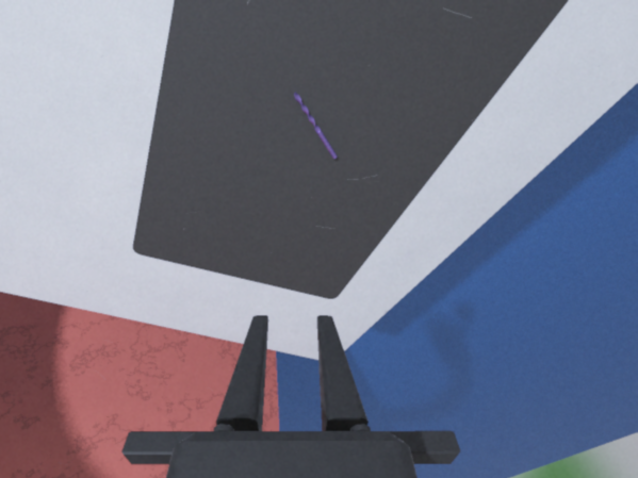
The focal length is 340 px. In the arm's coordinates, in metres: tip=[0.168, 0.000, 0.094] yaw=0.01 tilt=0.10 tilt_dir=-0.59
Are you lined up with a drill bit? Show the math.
Drill bit: pixel (316, 127)
Spot straight below the gripper: (275, 129)
Offset right in the image ≈ 0.032 m
Offset up in the image ≈ 0.002 m
Image right, in the arm's axes = (cos(yaw), sin(yaw)) = (cos(0.01), sin(0.01)) = (1.000, 0.010)
Image up, in the arm's axes = (-sin(yaw), cos(yaw)) = (-0.010, 1.000)
Move = offset right · image right + offset up · image up = 0.032 · (1.000, 0.010) + 0.002 · (-0.010, 1.000) = (0.032, 0.002) m
Goal = tip + move = (0.168, 0.000) + (0.032, 0.002) = (0.200, 0.002) m
Distance to move = √(0.032² + 0.002²) = 0.032 m
Lined up (within 0.02 m)? 0.032 ≥ 0.02, so no
